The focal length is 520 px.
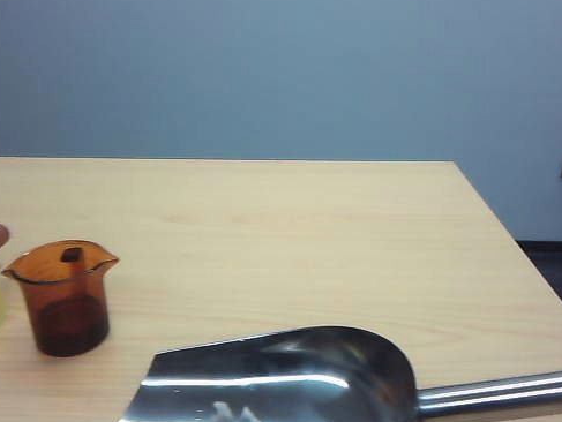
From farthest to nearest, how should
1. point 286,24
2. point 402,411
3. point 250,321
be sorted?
point 286,24 → point 250,321 → point 402,411

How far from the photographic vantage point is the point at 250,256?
485 mm

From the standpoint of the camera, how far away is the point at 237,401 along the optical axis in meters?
0.304

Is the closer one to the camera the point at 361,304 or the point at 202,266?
the point at 361,304

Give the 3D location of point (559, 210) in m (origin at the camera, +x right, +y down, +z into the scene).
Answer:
(1.042, -0.002, 1.969)

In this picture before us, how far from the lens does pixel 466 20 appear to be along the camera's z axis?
1673 mm

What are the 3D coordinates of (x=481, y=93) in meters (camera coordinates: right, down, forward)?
(0.676, -0.394, 1.777)

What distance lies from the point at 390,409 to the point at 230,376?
0.323 feet

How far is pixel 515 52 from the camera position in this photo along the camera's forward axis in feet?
5.650

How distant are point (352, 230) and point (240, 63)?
128.0cm

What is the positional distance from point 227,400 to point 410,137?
164.1 cm

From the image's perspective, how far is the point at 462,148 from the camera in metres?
1.856

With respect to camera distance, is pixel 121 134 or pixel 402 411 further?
pixel 121 134

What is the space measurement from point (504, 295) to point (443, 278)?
4.9 cm

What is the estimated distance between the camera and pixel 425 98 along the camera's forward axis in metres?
1.775

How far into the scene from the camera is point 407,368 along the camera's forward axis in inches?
10.22

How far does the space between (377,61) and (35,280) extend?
1553 mm

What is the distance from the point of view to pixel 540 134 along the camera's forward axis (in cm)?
184.4

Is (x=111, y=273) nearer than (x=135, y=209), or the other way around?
(x=111, y=273)

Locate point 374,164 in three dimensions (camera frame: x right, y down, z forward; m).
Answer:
(0.127, -0.064, 0.715)

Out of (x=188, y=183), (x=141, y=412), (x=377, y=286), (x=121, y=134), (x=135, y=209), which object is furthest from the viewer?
(x=121, y=134)

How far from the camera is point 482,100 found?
1787 millimetres

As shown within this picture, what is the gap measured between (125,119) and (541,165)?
1472 millimetres
